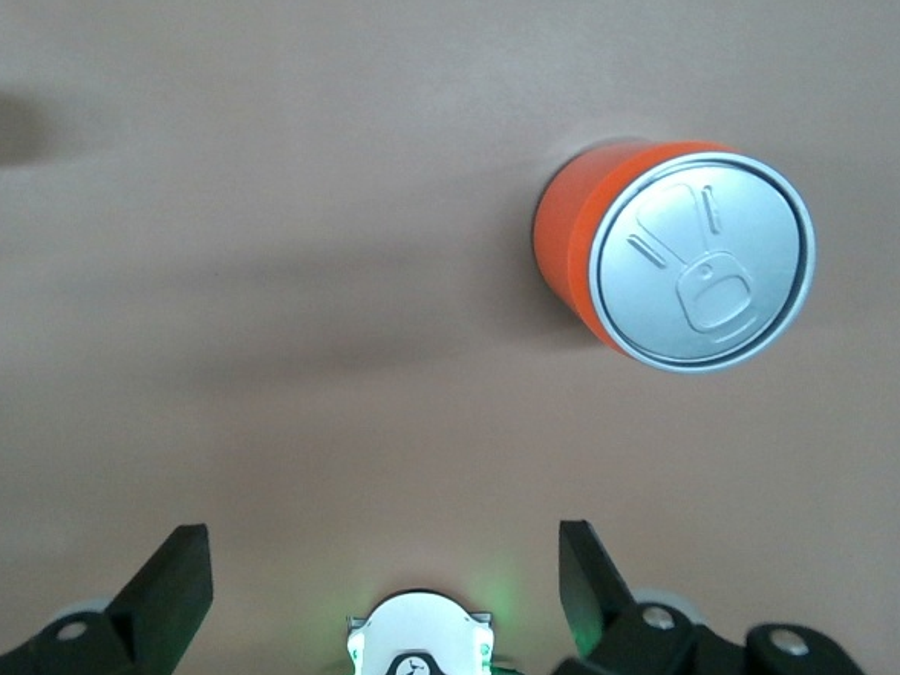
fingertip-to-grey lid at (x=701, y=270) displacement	21.5 cm to the right, 6.1 cm up, 27.1 cm forward
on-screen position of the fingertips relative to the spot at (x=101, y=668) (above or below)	above
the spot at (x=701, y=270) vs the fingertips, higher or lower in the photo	higher
